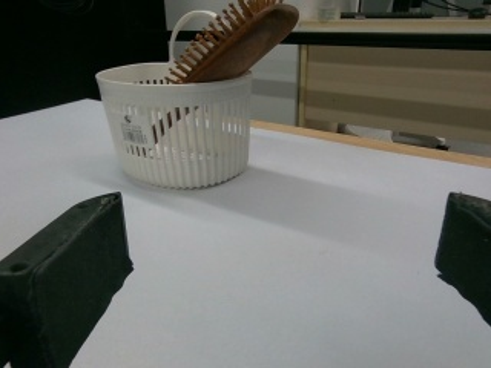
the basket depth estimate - 29 cm.
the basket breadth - 14 cm.
